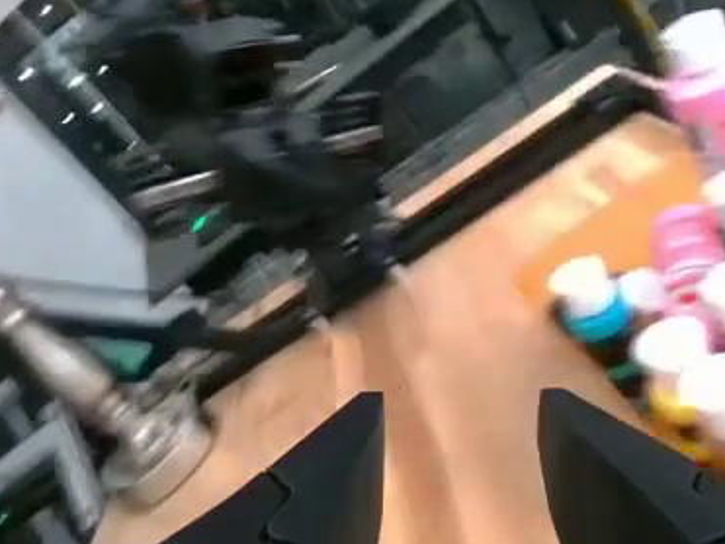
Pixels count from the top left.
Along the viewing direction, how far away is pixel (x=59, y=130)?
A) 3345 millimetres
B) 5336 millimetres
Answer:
A
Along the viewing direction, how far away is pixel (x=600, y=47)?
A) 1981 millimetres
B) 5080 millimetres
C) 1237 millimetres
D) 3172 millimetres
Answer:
D
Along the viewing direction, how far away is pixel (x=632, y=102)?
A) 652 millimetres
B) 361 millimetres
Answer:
A
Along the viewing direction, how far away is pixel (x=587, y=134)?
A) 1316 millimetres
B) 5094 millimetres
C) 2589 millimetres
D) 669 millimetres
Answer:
D
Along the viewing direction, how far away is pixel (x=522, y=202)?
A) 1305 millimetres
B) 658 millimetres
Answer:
B
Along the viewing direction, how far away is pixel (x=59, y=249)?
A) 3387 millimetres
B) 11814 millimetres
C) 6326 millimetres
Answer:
A
